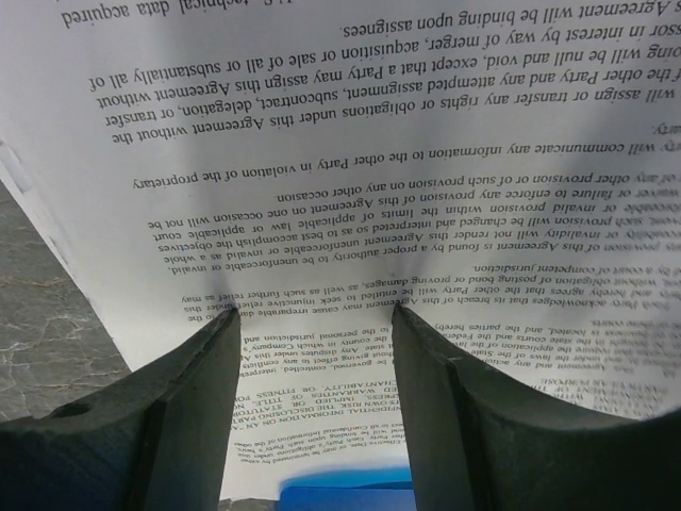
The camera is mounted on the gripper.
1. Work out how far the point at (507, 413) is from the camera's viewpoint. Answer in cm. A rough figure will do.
around 6 cm
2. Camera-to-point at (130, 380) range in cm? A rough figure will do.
around 9 cm
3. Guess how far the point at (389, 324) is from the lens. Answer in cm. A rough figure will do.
around 15 cm
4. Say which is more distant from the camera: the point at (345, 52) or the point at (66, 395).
the point at (66, 395)
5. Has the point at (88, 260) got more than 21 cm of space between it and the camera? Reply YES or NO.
NO
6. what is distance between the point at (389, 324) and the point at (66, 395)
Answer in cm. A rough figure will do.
around 13 cm
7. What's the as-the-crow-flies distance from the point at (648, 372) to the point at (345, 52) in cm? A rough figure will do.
around 15 cm
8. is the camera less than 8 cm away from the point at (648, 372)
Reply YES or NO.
NO
